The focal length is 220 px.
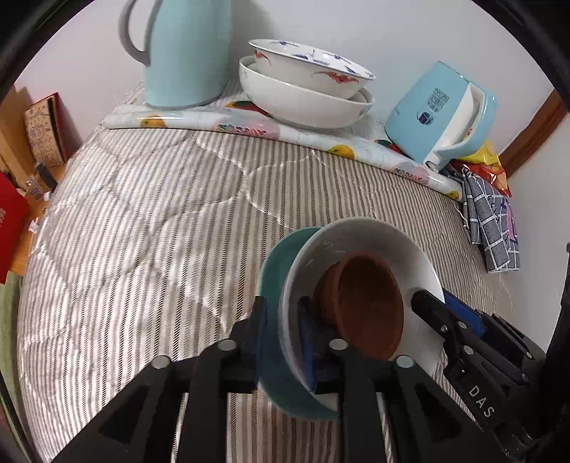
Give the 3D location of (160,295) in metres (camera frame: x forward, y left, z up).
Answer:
(0.153, 0.097, -0.039)

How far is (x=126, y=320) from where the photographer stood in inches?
5.38

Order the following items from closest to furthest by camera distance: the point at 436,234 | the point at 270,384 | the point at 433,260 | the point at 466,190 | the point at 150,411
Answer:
1. the point at 150,411
2. the point at 270,384
3. the point at 433,260
4. the point at 436,234
5. the point at 466,190

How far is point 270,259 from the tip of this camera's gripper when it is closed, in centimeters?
3.1

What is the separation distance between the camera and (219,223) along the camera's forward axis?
191 millimetres

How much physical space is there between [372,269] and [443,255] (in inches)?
8.52

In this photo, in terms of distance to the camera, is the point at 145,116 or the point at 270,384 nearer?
the point at 270,384

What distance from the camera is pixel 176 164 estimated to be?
20.5 cm

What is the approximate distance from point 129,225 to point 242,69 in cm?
21.9

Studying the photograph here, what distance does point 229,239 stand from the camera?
0.187 m

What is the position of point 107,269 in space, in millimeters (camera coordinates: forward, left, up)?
(147, 153, -19)

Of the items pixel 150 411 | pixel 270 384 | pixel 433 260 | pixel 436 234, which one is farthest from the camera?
pixel 436 234

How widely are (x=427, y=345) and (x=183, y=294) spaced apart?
0.617ft

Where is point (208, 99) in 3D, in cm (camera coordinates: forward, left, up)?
(25.6, 10.7, 21.7)

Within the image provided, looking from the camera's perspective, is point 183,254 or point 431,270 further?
point 183,254

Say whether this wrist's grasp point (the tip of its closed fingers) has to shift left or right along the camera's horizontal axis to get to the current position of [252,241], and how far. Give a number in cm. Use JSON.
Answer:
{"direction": "left", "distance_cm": 2.5}

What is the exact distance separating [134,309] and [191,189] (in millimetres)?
124

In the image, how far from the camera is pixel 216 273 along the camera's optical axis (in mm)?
173

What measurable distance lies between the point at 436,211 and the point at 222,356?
1.195 ft

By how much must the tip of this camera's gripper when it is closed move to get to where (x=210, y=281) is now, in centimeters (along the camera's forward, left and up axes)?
(3.8, 5.7, 0.7)

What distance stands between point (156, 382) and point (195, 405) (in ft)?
0.060

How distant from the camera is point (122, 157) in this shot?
0.630 ft

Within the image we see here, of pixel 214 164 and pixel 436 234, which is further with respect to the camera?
pixel 436 234

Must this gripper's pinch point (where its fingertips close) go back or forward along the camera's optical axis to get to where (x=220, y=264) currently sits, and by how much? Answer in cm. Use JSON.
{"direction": "forward", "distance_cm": 4.6}

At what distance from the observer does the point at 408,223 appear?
254mm

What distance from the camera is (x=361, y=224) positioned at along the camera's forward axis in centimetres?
12.8

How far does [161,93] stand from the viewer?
0.695 ft
